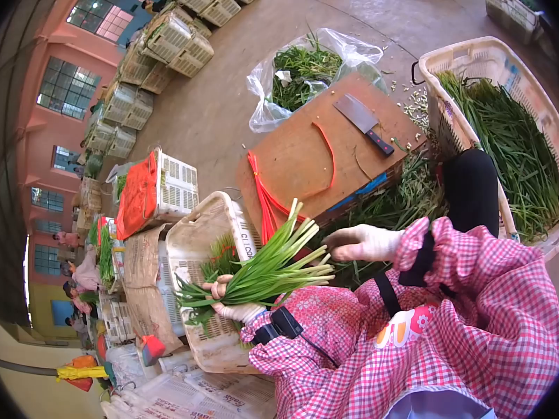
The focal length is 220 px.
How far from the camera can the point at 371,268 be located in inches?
24.26

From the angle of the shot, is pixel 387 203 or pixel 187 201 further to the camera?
pixel 187 201

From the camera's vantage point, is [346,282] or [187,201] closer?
[346,282]

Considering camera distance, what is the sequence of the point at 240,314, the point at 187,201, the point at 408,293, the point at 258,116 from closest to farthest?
the point at 408,293 → the point at 240,314 → the point at 258,116 → the point at 187,201

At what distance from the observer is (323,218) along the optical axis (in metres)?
0.781

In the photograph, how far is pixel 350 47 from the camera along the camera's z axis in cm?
66.0

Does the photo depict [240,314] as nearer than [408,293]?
No

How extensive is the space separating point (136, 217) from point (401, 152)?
1.400m

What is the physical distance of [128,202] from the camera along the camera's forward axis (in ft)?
4.001

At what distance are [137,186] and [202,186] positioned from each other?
1.516ft

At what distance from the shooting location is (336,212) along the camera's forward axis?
780 millimetres

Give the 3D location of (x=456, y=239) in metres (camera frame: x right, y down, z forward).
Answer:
(0.283, 0.050, 0.255)

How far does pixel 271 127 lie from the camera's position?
0.880 m

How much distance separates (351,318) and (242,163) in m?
0.668

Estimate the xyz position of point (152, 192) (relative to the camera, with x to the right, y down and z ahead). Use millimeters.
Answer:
(-704, -90, 1043)

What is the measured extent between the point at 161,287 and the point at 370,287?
106.1cm

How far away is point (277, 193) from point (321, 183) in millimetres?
154

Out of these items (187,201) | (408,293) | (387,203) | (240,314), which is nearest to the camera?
(408,293)

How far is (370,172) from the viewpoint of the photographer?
1.803ft

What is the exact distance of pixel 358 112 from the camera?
58.6 cm

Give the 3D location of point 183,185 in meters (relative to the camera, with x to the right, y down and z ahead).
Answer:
(-0.617, -0.152, 1.291)

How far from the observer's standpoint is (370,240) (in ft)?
1.077

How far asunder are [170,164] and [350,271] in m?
1.193
